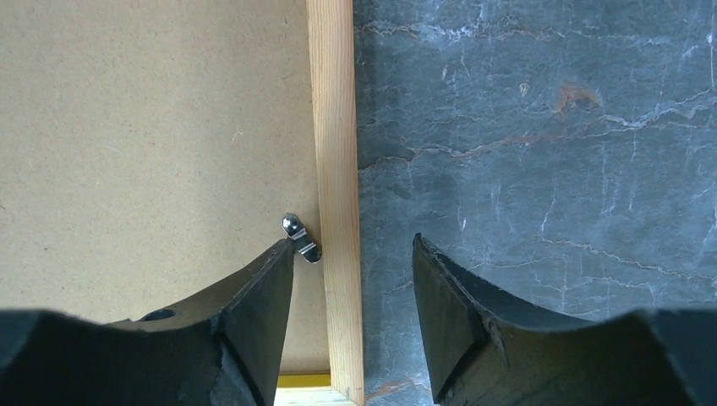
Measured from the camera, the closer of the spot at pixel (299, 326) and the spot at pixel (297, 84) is the spot at pixel (297, 84).
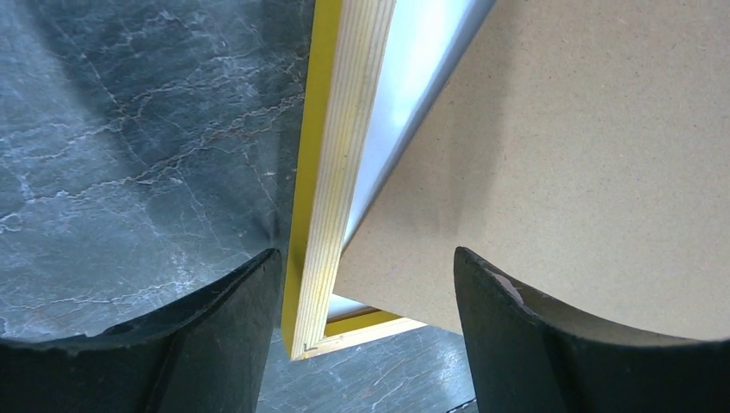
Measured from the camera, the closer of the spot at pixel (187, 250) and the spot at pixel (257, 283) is the spot at pixel (257, 283).
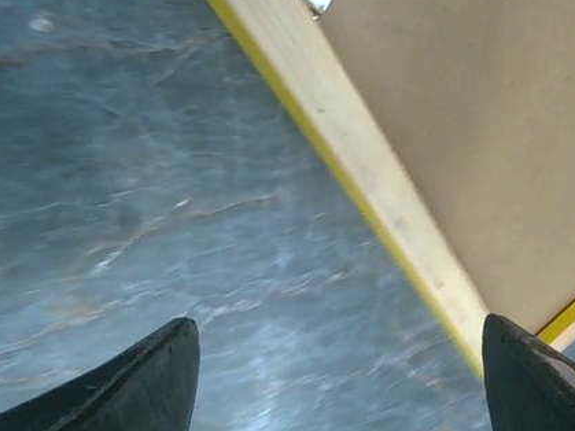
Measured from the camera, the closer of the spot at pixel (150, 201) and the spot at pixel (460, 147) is the spot at pixel (150, 201).
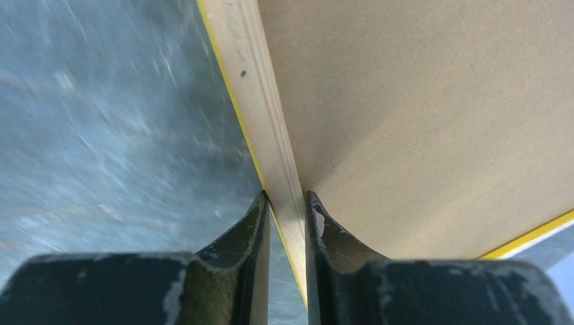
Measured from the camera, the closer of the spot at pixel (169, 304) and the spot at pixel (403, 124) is the spot at pixel (169, 304).
